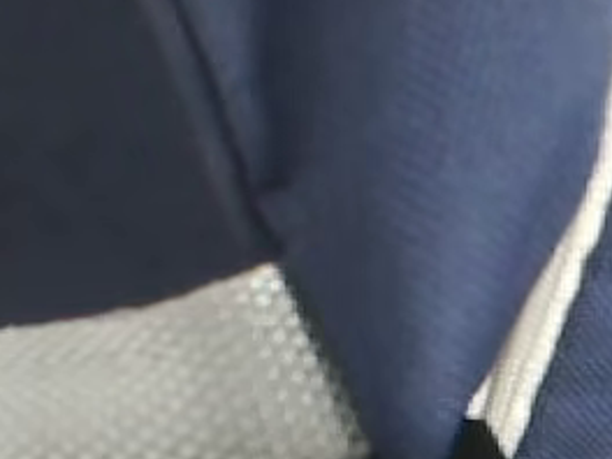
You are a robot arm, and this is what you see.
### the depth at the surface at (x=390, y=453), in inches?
4.0 inches

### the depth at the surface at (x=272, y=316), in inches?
4.4 inches

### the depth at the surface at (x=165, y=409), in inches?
4.5 inches

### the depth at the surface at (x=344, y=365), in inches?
4.3 inches

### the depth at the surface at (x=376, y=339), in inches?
4.2 inches

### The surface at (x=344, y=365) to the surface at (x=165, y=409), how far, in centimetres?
1.9 centimetres

